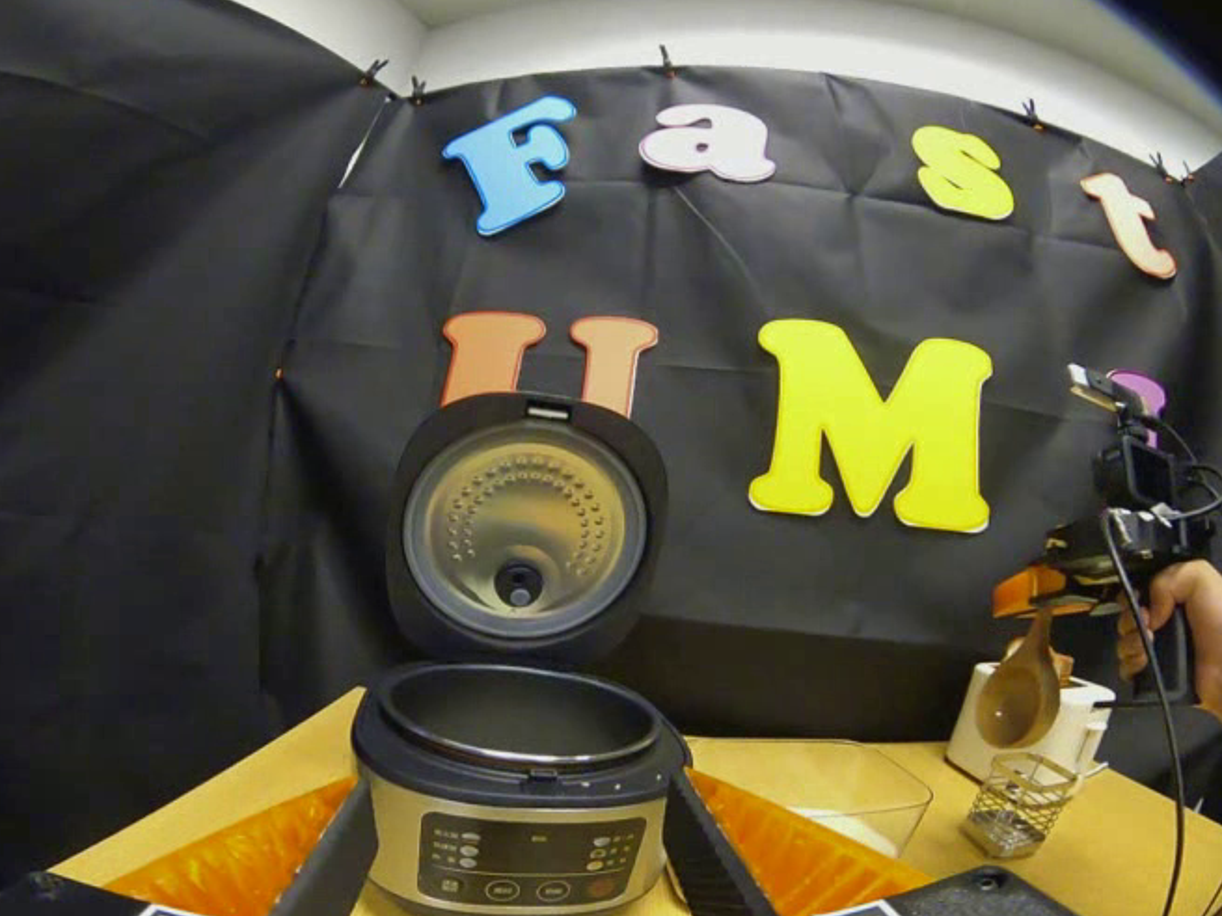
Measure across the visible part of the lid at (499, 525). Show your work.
Actual span ≈ 19.5 cm
Endpoints: (389, 519), (655, 534)
Span in pixels = √((655 − 389)² + (534 − 519)²) = 266 px
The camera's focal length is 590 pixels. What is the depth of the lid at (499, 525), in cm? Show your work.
Distance = focal length × actual span / span in pixels = 590 × 19.5 / 266 = 43.3 cm
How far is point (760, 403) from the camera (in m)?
0.684
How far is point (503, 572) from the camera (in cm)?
44.3
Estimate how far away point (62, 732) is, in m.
0.594
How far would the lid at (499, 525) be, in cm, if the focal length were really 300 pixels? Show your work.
Distance = focal length × actual span / span in pixels = 300 × 19.5 / 266 = 22.0 cm
